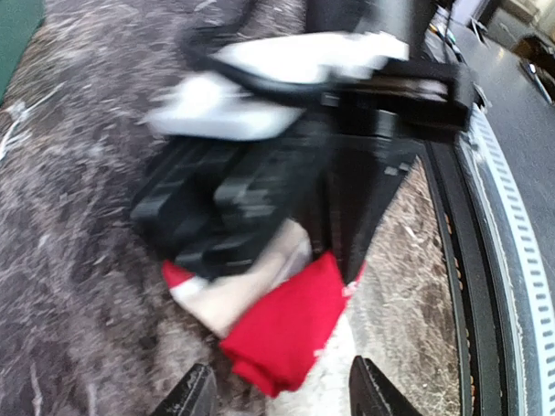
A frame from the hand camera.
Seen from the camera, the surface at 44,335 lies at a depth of 122 mm.
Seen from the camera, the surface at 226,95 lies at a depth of 65 mm.
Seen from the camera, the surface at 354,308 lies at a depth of 166 mm.
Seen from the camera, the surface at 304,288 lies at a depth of 133 mm.
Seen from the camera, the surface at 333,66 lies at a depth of 63 mm.
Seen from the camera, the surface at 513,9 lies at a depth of 1523 mm.
